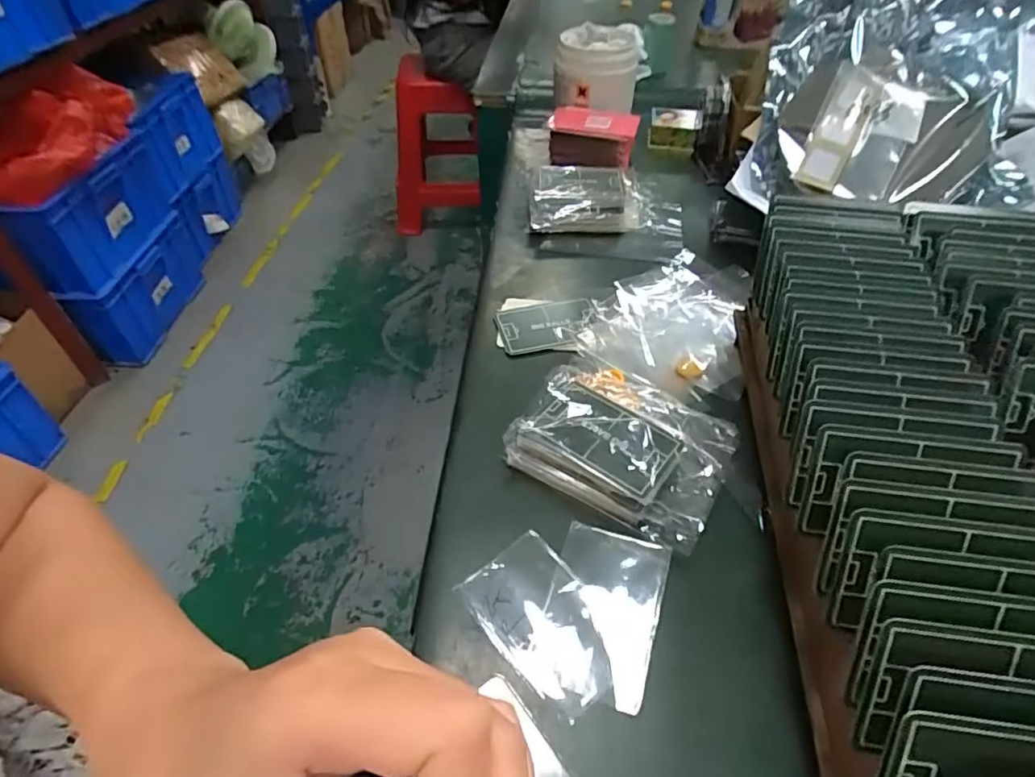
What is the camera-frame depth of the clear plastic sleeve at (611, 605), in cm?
30.2
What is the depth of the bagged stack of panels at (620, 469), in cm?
35.5
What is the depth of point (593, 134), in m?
0.624
